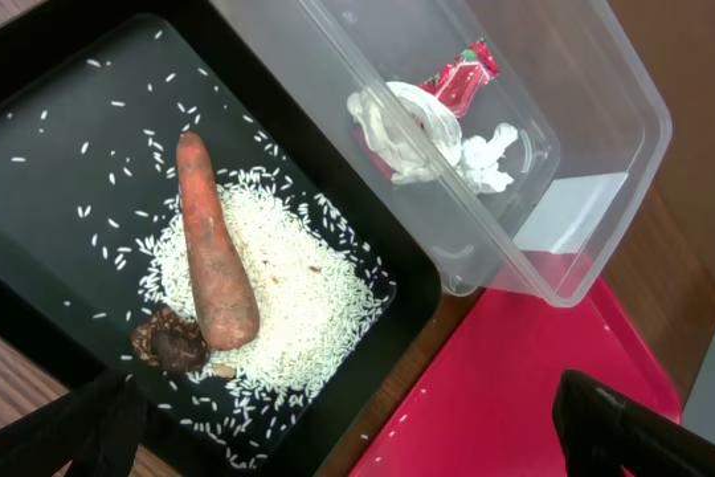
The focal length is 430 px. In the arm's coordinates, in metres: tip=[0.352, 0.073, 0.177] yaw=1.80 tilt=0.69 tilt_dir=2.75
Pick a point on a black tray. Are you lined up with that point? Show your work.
Black tray: pixel (4, 199)
Going straight down, the gripper lands at: (226, 324)
Offset right in the picture ≈ -0.108 m
Offset up in the picture ≈ 0.064 m
Picture right, in the arm's axes = (cos(yaw), sin(yaw)) = (cos(1.80), sin(1.80)) = (-0.227, 0.974)
Picture up, in the arm's axes = (-sin(yaw), cos(yaw)) = (-0.974, -0.227)
Move = offset right × picture right + offset up × picture up = -0.108 × (-0.227, 0.974) + 0.064 × (-0.974, -0.227) = (-0.038, -0.120) m
Goal = tip + move = (0.352, 0.073) + (-0.038, -0.120) = (0.314, -0.047) m
Length of the move = √((-0.038)² + (-0.120)²) = 0.126 m
Lined up (within 0.02 m)? 0.126 ≥ 0.02, so no
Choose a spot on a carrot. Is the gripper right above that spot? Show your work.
Carrot: pixel (209, 252)
Going straight down, the gripper lands at: (226, 324)
Offset right in the picture ≈ -0.009 m
Offset up in the picture ≈ 0.038 m
Picture right, in the arm's axes = (cos(yaw), sin(yaw)) = (cos(1.80), sin(1.80)) = (-0.227, 0.974)
Picture up, in the arm's axes = (-sin(yaw), cos(yaw)) = (-0.974, -0.227)
Move = offset right × picture right + offset up × picture up = -0.009 × (-0.227, 0.974) + 0.038 × (-0.974, -0.227) = (-0.035, -0.017) m
Goal = tip + move = (0.352, 0.073) + (-0.035, -0.017) = (0.317, 0.056) m
Length of the move = √((-0.035)² + (-0.017)²) = 0.039 m
Lined up (within 0.02 m)? 0.039 ≥ 0.02, so no
